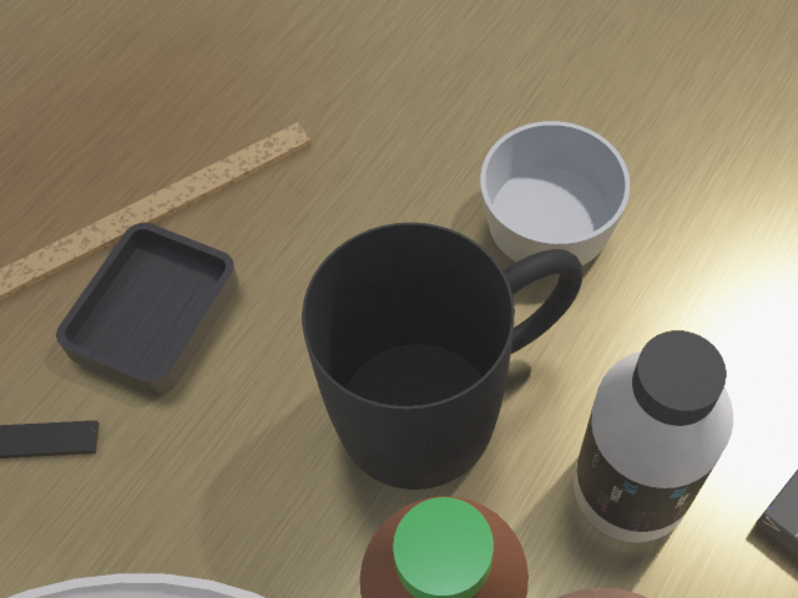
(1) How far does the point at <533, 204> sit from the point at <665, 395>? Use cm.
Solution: 19
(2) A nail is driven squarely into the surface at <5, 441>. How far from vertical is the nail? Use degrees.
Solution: 0
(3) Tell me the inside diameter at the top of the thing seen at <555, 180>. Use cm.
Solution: 6
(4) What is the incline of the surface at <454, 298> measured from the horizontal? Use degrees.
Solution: 88
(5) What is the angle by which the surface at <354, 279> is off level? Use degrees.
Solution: 89
